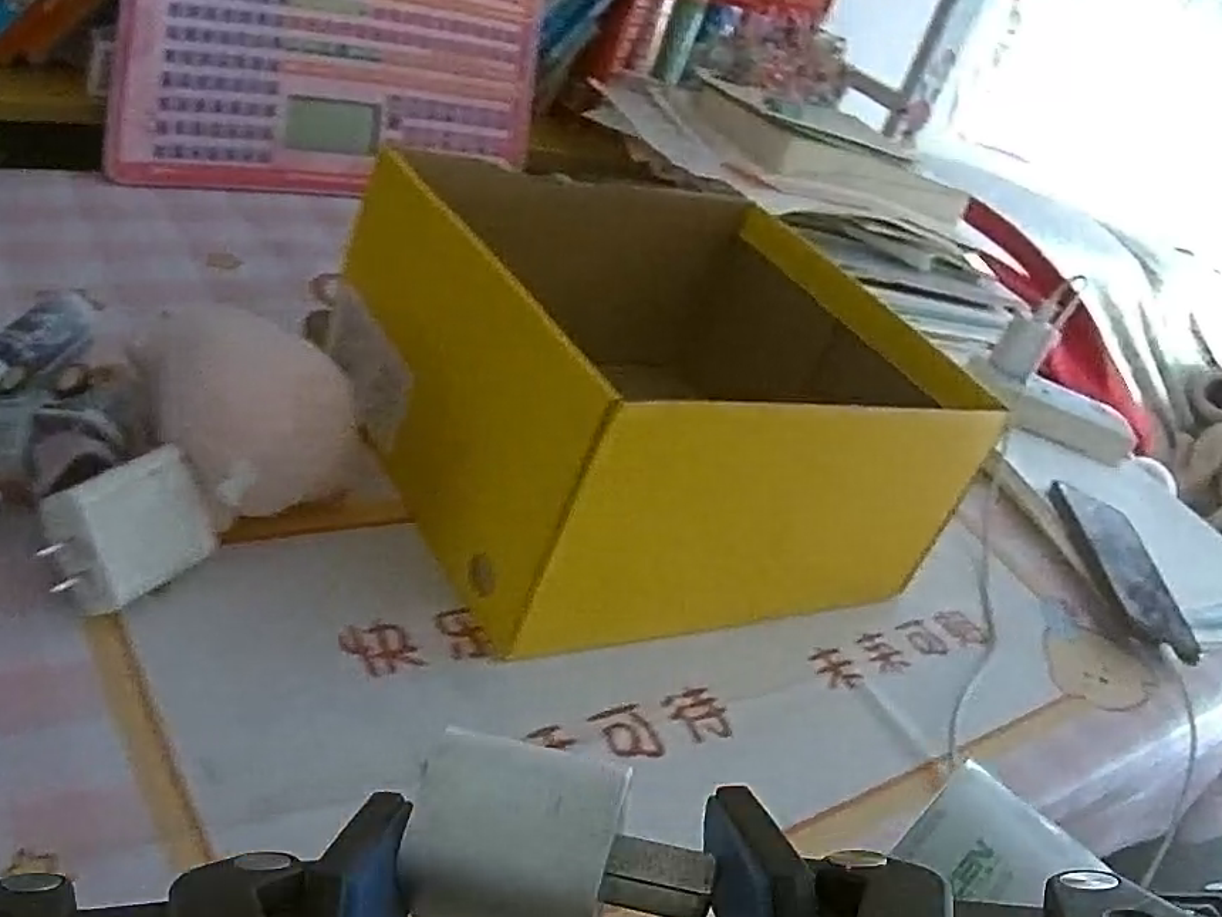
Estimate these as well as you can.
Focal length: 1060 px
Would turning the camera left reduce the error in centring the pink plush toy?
yes
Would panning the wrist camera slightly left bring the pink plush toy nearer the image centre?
yes
